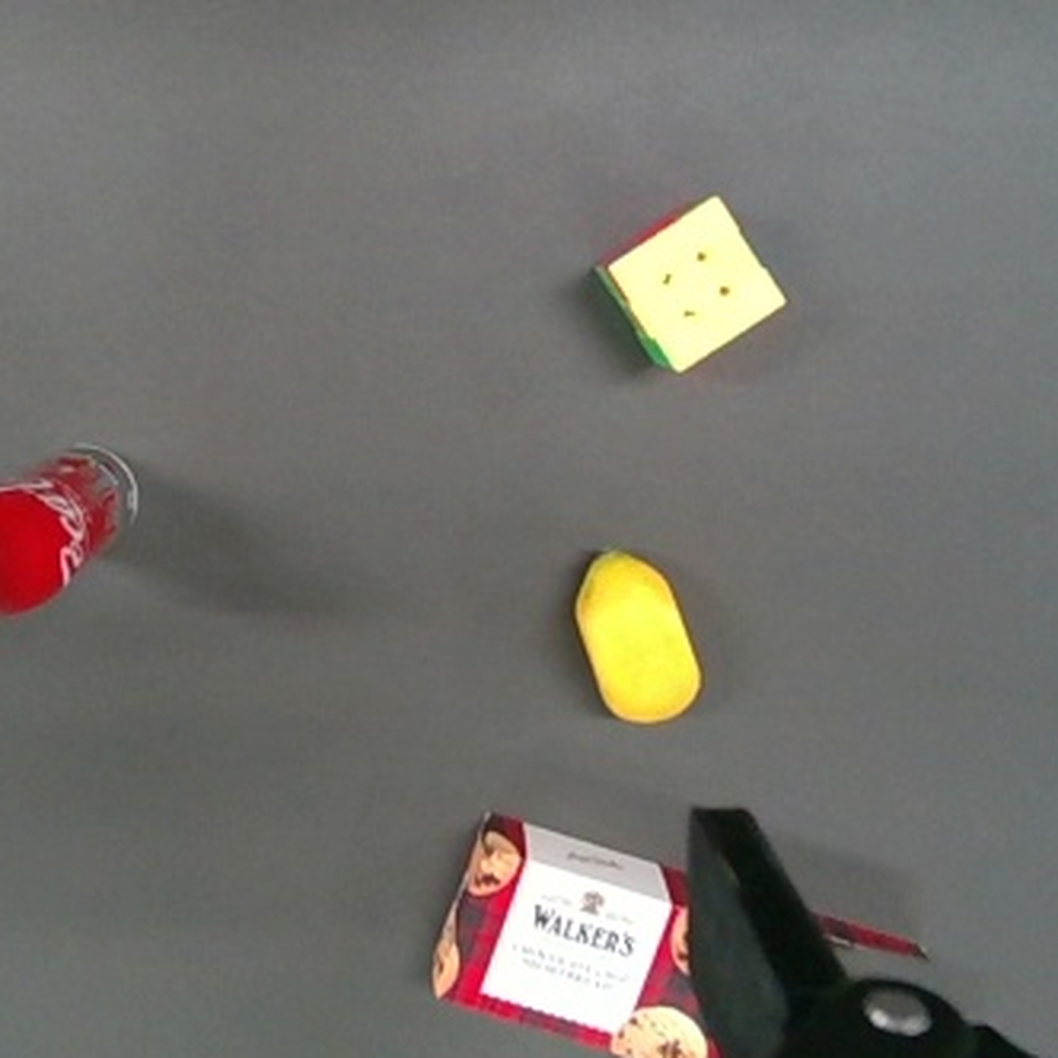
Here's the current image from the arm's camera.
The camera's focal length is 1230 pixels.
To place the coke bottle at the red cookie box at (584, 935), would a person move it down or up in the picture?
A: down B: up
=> A
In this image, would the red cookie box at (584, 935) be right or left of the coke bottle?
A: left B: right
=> B
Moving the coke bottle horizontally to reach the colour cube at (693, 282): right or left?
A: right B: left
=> A
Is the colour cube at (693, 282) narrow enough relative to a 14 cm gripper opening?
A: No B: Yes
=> B
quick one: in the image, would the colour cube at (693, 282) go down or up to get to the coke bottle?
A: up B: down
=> B
